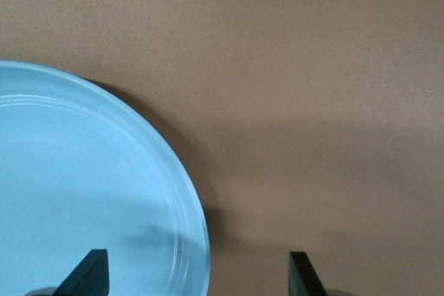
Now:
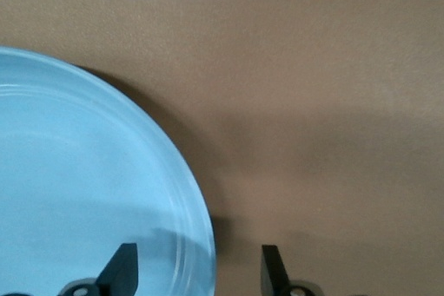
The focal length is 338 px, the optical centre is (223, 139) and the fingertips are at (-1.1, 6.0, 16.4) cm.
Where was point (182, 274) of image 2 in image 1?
[178, 269]
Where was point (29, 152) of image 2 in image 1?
[38, 157]
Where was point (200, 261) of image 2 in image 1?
[195, 257]
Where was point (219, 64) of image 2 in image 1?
[215, 79]
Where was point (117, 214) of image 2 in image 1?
[118, 215]
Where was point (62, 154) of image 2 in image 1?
[69, 159]
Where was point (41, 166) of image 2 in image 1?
[48, 169]
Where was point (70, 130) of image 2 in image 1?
[78, 138]
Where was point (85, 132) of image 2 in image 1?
[91, 139]
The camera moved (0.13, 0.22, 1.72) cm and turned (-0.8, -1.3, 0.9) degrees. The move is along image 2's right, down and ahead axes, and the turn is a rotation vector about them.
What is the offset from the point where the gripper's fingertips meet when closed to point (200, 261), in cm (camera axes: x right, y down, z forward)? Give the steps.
Same point in image 1: (195, 257)
Lens distortion: small
With the camera's turn undone = (195, 257) rotated by (0.8, 1.3, -0.9) degrees = (205, 252)
Disparity in y = 252 − 261 = -9 px, too small to triangulate
Estimated depth ≈ 17.1 cm
Right of the camera = (x − centre x) × depth / focal length = (200 − 223) × 17.1 / 338 = -1.2 cm
Down from the camera = (y − centre y) × depth / focal length = (261 − 139) × 17.1 / 338 = 6.2 cm
From the fingertips = (right, down, depth) − fingertips = (-1.2, 6.2, 17.1) − (-1.1, 6.0, 16.4) = (-0.1, 0.2, 0.7) cm
If I closed now, would that point be between the fingertips? maybe
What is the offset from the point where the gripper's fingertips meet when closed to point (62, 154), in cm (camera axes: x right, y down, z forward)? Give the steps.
Same point in image 1: (69, 159)
Lens distortion: small
With the camera's turn undone = (69, 159) rotated by (0.8, 1.3, -0.9) degrees = (79, 156)
Disparity in x = 79 − 62 = 17 px
Pixels from centre = 79 − 223 = -144 px
Depth = (focal length × move right − pixels from centre × move ahead) / disparity = (338 × 0.13 − (-144) × 1.72) / 17 = (43.94 − (-247.68)) / 17 = 291.62 / 17 = 17.2 cm
Right of the camera = (x − centre x) × depth / focal length = (62 − 223) × 17.2 / 338 = -8.2 cm
Down from the camera = (y − centre y) × depth / focal length = (154 − 139) × 17.2 / 338 = 0.8 cm
From the fingertips = (right, down, depth) − fingertips = (-8.2, 0.8, 17.2) − (-1.1, 6.0, 16.4) = (-7.1, -5.2, 0.8) cm
If I closed now, would that point be between the fingertips? no
